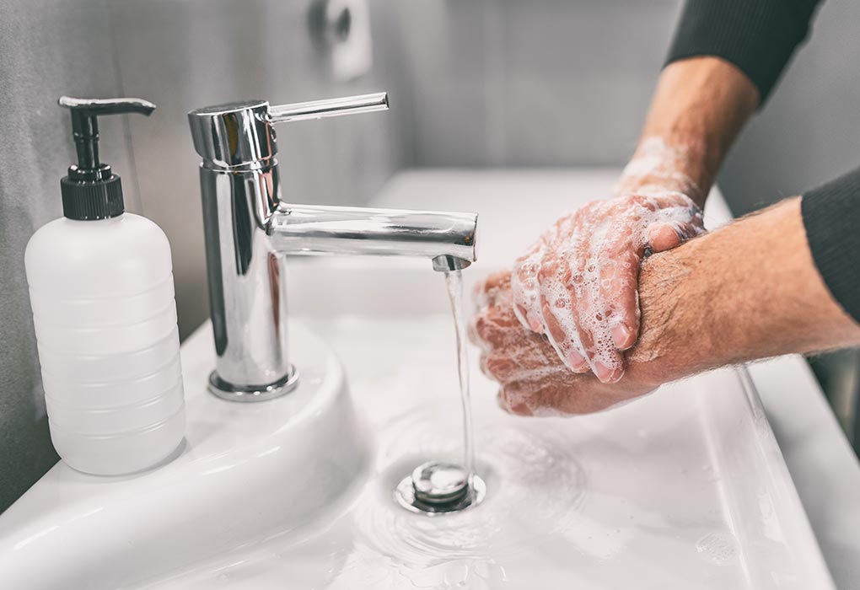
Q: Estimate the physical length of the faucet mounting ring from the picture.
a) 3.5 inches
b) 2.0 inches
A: b) 2.0 inches
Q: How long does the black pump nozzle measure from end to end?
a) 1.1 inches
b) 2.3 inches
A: b) 2.3 inches
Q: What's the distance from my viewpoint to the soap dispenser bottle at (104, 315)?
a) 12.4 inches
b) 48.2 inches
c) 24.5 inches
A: c) 24.5 inches
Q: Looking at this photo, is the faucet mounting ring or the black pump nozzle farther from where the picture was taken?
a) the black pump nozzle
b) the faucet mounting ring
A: b) the faucet mounting ring
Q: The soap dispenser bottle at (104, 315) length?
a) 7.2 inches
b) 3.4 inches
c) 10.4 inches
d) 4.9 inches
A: a) 7.2 inches
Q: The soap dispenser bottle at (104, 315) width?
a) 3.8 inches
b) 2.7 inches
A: b) 2.7 inches
